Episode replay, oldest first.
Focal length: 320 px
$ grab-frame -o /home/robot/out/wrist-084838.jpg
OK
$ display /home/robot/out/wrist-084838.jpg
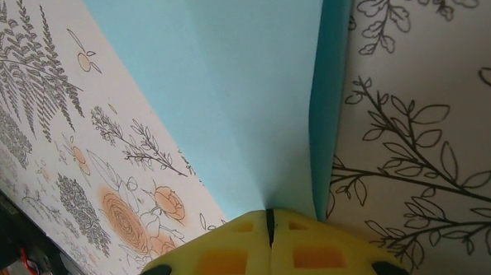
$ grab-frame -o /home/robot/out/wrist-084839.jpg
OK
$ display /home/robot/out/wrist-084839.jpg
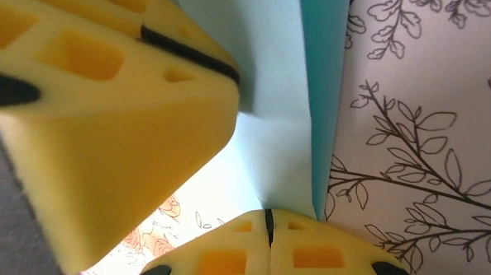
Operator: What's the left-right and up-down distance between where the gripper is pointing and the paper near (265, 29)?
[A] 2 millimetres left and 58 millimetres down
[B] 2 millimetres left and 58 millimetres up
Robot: B
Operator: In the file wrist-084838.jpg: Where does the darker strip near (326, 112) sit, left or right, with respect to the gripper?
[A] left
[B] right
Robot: B
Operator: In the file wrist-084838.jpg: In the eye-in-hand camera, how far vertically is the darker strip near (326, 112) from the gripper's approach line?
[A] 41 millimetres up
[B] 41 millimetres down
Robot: A
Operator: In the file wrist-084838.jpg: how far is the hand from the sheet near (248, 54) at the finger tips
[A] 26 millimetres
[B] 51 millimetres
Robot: B
